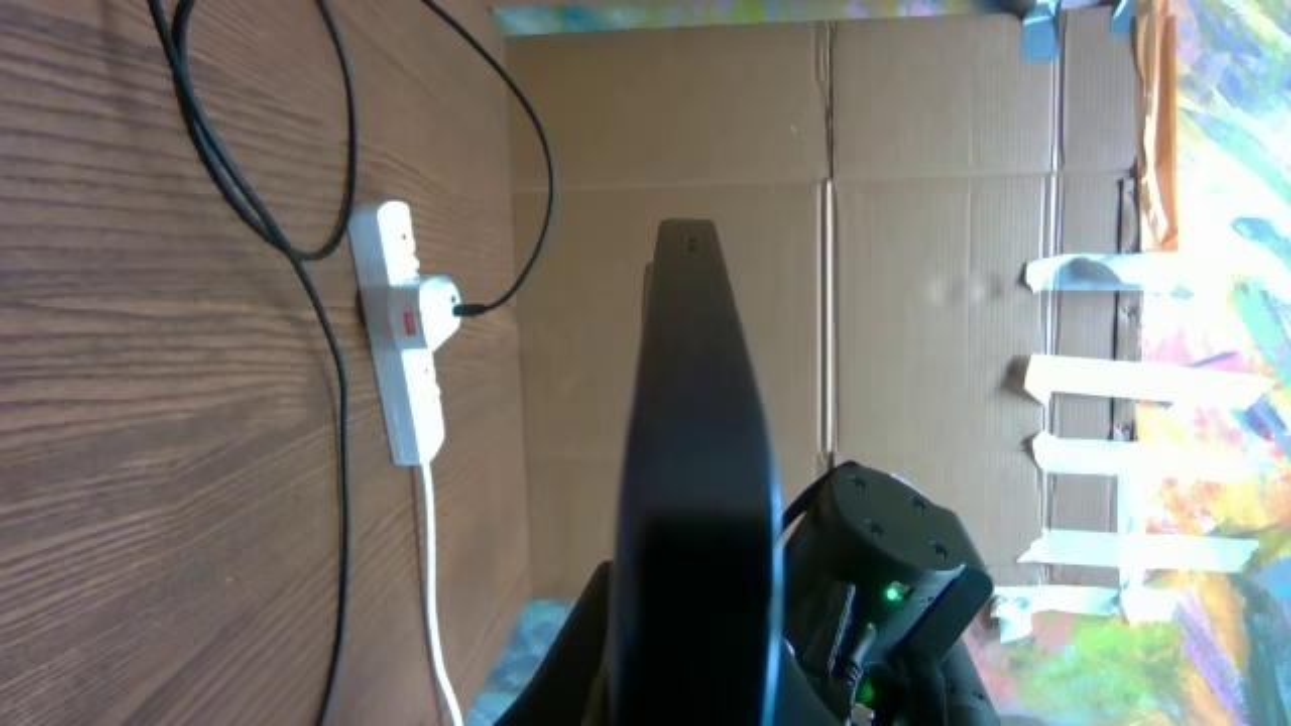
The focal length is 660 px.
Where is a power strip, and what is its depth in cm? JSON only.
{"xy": [410, 301], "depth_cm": 46.4}
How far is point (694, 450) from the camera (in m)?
0.064
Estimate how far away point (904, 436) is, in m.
0.922
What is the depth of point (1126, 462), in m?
0.910
